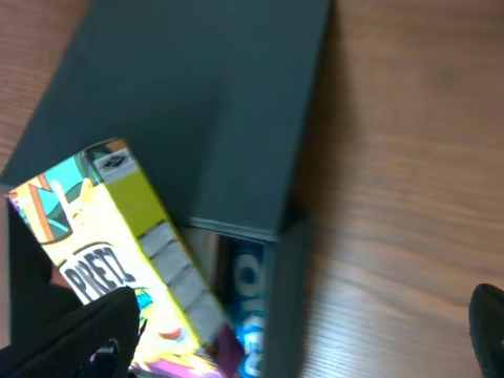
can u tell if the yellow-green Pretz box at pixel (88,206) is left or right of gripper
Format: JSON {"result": "left"}
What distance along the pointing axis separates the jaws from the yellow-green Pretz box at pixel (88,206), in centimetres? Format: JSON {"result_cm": 7.7}
